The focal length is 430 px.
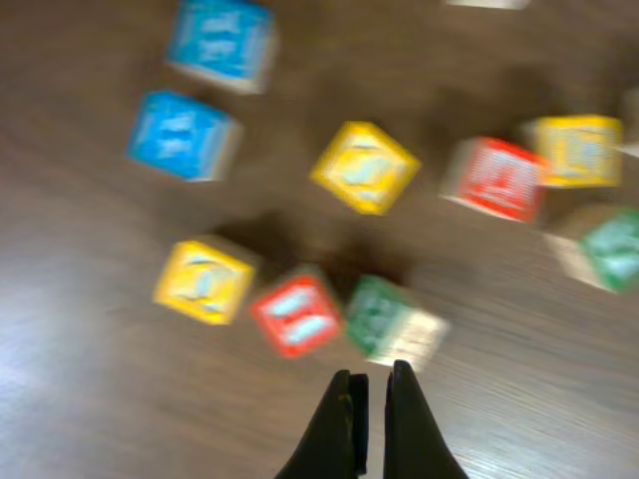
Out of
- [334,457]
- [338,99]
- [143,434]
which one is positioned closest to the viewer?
[334,457]

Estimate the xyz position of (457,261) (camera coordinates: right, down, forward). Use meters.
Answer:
(0.072, 0.011, 0.221)

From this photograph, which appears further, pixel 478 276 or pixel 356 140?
pixel 478 276

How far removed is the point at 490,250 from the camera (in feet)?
0.719

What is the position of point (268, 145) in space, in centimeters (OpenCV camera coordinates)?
(-2.5, -4.6, 21.6)

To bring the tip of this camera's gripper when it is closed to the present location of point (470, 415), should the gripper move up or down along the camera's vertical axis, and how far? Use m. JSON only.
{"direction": "down", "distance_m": 0.064}

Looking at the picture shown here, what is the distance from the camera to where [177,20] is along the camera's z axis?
0.210m

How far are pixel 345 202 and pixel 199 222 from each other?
74 mm

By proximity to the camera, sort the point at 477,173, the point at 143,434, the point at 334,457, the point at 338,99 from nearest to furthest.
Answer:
the point at 334,457 → the point at 477,173 → the point at 338,99 → the point at 143,434

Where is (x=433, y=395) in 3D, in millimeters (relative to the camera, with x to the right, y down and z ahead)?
(62, 86, 231)

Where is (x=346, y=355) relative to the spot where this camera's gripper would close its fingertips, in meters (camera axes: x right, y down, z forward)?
(0.006, 0.028, 0.135)

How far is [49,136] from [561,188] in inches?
10.08

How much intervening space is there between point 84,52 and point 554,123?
0.220m

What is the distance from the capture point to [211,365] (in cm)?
23.3

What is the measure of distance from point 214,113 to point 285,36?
57 millimetres

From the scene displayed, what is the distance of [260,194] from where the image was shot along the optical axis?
220mm

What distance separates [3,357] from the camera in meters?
0.235

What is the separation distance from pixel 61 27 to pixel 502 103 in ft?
0.704

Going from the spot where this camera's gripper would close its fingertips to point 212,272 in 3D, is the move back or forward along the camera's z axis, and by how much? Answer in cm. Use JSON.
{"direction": "forward", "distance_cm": 10.0}

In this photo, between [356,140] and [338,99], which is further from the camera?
[338,99]

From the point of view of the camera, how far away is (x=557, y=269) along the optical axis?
0.719 feet

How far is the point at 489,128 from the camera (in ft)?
0.691

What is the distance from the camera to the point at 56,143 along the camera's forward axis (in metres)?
0.220

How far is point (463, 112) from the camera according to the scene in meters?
0.210

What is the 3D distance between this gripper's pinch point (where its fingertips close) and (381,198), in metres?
0.108

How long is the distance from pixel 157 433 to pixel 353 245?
0.146 meters

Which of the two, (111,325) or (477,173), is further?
(111,325)
